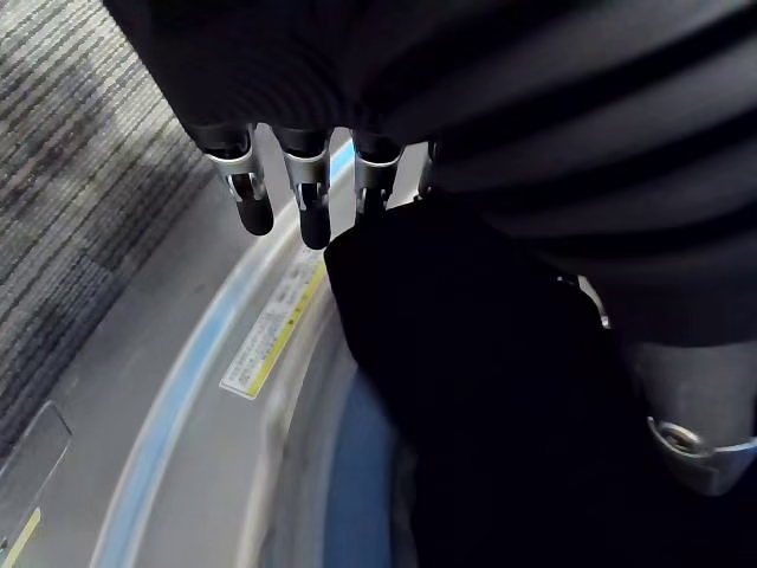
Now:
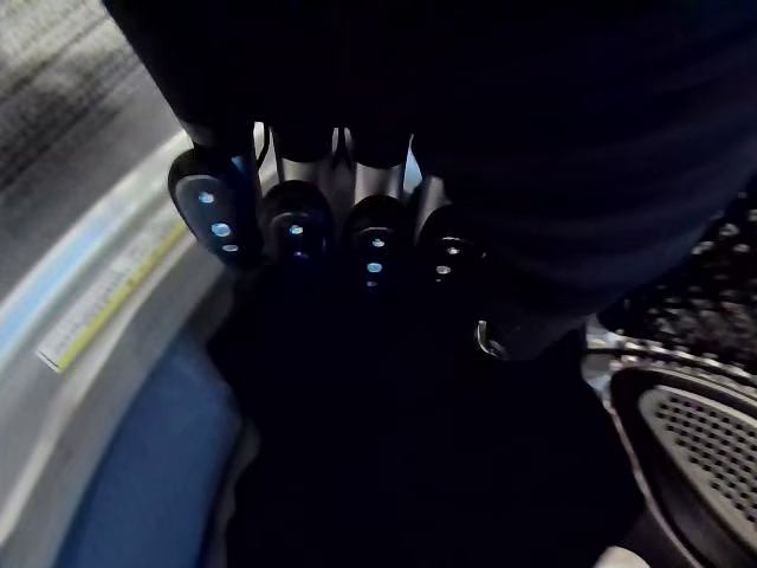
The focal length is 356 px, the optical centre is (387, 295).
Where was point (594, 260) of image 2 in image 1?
on the gripper
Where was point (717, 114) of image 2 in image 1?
on the gripper
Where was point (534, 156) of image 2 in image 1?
on the gripper
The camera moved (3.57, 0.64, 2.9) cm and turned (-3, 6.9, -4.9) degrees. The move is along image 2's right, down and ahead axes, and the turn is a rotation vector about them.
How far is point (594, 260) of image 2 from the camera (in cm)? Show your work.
In image 1: it moves with the camera, so can't triangulate
Depth ≈ 6.6 cm
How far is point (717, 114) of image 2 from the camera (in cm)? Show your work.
In image 1: it moves with the camera, so can't triangulate
Depth ≈ 4.3 cm
